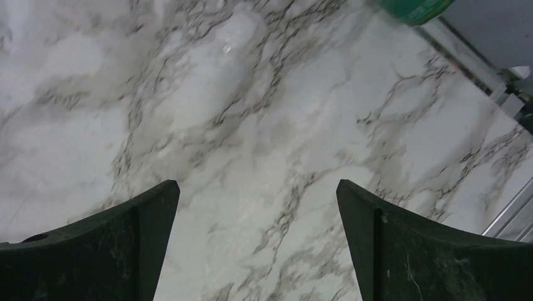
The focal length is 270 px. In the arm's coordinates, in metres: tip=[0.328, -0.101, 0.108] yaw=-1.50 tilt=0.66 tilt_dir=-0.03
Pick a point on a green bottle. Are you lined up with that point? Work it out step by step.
Green bottle: pixel (415, 12)
Going straight down, the gripper lands at: (251, 149)
Gap right in the picture ~ 0.118 m
Gap up in the picture ~ 0.105 m
Picture right, in the arm's axes = (cos(yaw), sin(yaw)) = (cos(-1.50), sin(-1.50)) = (0.071, -0.997)
Picture up, in the arm's axes = (-sin(yaw), cos(yaw)) = (0.997, 0.071)
Move = gap right * picture right + gap up * picture up = 0.118 * (0.071, -0.997) + 0.105 * (0.997, 0.071) = (0.113, -0.110) m
New position = tip + move = (0.328, -0.101) + (0.113, -0.110) = (0.441, -0.211) m
Distance to move = sqrt(0.113**2 + (-0.110)**2) = 0.158 m
Lined up (within 0.02 m)? 0.158 >= 0.02, so no
